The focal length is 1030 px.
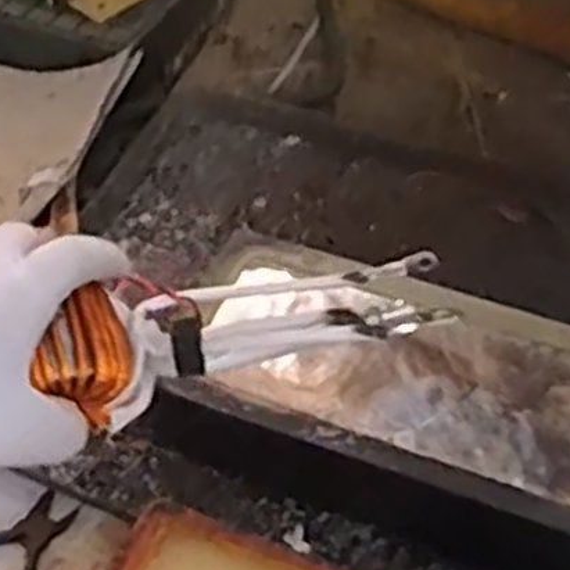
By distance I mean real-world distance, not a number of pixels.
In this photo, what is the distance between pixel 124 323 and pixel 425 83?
565 mm

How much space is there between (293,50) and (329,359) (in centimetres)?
46.2

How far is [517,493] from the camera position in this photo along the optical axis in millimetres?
560

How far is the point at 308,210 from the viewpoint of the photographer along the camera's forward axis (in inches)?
33.06

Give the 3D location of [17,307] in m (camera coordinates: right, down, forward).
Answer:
(-0.110, 0.009, 0.418)

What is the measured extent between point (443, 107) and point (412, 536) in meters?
0.446

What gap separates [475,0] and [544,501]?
0.603m

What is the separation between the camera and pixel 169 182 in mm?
869

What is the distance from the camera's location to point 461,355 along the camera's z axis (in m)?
0.624

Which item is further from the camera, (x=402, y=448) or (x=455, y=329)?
(x=455, y=329)

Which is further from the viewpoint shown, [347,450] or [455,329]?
[455,329]

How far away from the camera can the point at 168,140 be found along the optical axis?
896 mm

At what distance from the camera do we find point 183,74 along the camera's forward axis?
0.982 metres

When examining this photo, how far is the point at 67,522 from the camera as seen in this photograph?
0.653 m

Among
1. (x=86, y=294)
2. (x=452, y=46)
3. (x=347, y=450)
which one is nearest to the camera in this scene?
(x=86, y=294)

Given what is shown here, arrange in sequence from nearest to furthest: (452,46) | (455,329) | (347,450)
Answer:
(347,450), (455,329), (452,46)

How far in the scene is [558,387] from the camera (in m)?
0.611

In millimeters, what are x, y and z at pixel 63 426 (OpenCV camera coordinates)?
(-91, 58, 417)

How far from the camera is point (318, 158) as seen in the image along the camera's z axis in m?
0.871

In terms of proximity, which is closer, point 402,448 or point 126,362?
point 126,362

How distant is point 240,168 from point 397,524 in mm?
364

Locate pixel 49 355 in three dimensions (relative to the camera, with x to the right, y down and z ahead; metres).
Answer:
(-0.101, 0.030, 0.436)
